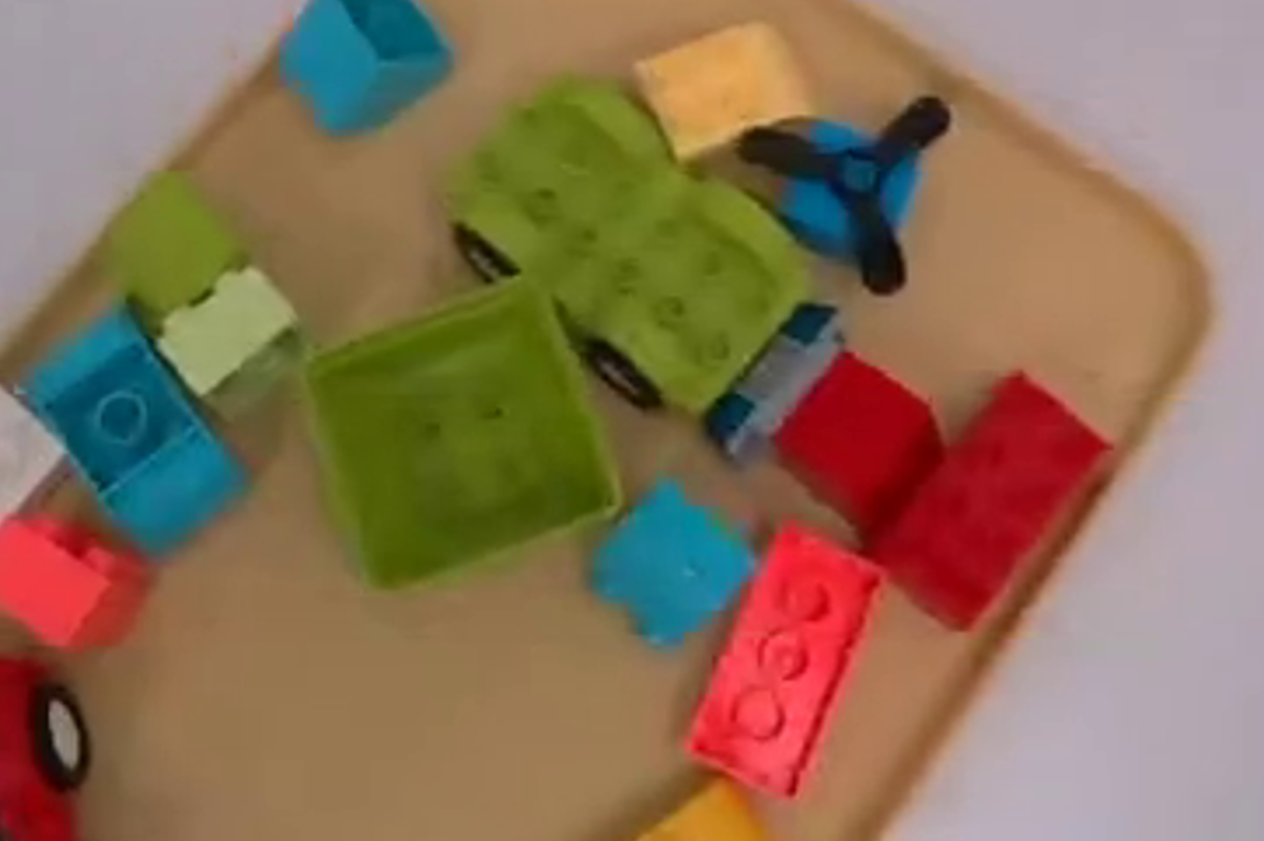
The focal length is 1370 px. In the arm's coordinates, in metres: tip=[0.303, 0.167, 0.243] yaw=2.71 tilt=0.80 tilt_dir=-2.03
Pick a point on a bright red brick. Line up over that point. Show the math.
Bright red brick: pixel (787, 661)
Spot straight below the gripper: (638, 787)
Gap right in the image ≈ 0.038 m
Gap up in the image ≈ 0.030 m
Image right, in the arm's axes = (cos(yaw), sin(yaw)) = (cos(2.71), sin(2.71)) = (-0.908, 0.418)
Image up, in the arm's axes = (-sin(yaw), cos(yaw)) = (-0.418, -0.908)
Move = gap right × image right + gap up × image up = 0.038 × (-0.908, 0.418) + 0.030 × (-0.418, -0.908) = (-0.047, -0.011) m
Target = tip + move = (0.303, 0.167) + (-0.047, -0.011) = (0.256, 0.156) m
Distance to move = √((-0.047)² + (-0.011)²) = 0.048 m
Already lined up (within 0.02 m)? 0.048 ≥ 0.02, so no
